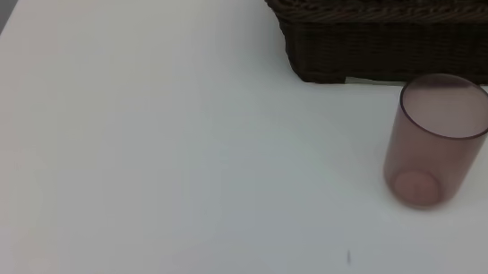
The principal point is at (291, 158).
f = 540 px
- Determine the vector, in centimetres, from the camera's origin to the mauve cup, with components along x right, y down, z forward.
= (10.2, -1.2, 37.6)
